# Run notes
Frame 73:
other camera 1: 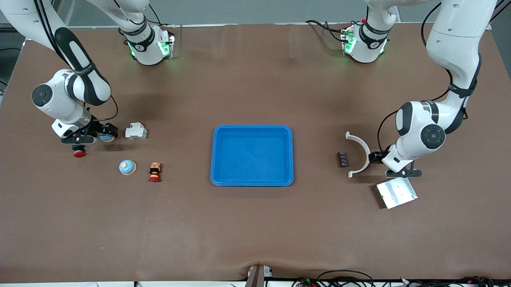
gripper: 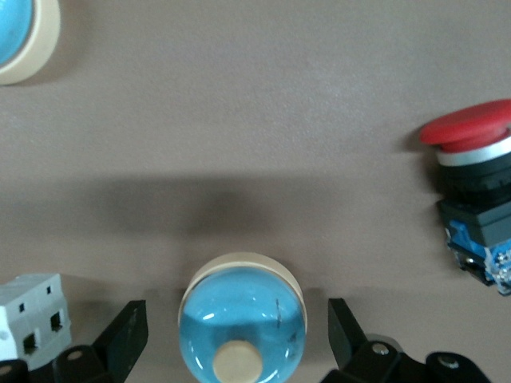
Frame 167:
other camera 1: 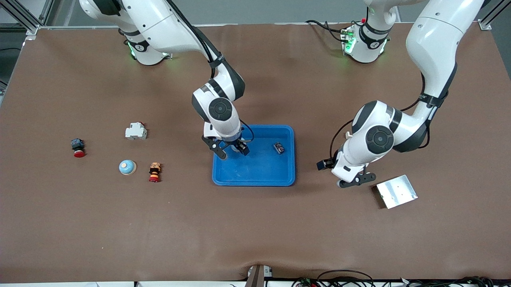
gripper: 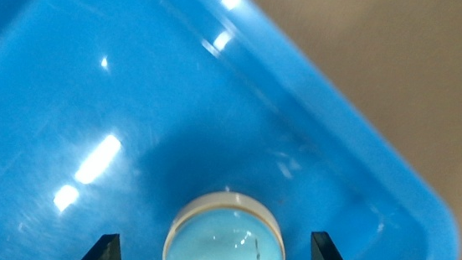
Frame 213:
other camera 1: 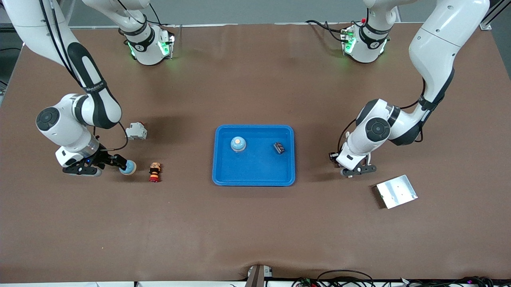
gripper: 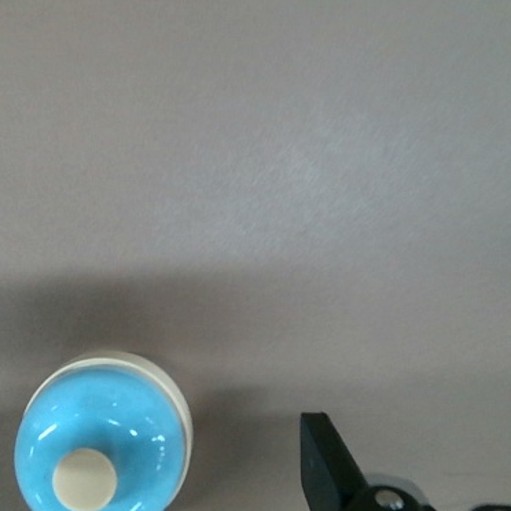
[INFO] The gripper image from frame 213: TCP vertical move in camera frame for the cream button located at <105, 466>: down
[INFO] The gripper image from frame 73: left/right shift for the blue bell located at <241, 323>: right by 0.4 cm
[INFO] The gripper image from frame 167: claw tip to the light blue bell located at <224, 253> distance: 1.9 cm
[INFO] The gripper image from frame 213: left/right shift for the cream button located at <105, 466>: left by 1.2 cm
